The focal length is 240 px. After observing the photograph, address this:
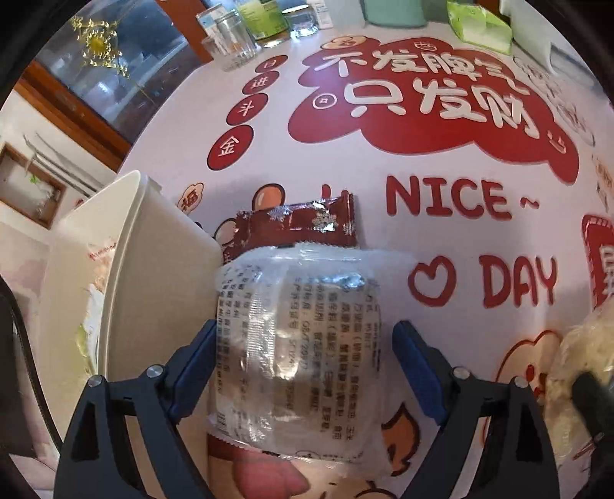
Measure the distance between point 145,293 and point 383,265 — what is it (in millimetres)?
127

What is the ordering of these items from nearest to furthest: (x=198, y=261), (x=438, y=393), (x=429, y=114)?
(x=438, y=393) → (x=198, y=261) → (x=429, y=114)

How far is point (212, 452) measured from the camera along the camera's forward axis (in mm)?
119

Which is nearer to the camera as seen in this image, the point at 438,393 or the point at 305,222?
the point at 438,393

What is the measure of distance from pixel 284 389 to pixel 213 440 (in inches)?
4.14

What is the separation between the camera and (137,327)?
0.085 m

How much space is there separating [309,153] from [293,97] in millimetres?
102

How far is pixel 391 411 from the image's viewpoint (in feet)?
0.338

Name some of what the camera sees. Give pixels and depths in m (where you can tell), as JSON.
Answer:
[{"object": "dark red snack packet", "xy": [299, 227], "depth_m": 0.148}, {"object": "clear printed snack packet", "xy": [303, 342]}, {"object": "white bin", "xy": [127, 276], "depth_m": 0.081}]

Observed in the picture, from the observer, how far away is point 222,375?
9.2cm

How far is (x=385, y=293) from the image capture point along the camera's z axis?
4.96 inches

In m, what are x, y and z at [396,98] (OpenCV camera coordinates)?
(0.086, -0.152, 0.172)

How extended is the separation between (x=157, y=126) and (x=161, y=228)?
389mm

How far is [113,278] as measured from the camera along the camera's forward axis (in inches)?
2.91

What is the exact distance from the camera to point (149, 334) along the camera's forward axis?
0.300 ft

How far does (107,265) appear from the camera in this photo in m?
0.161

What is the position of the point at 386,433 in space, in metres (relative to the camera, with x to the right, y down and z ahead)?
(0.045, 0.096, 0.099)

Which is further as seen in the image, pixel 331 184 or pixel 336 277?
pixel 331 184
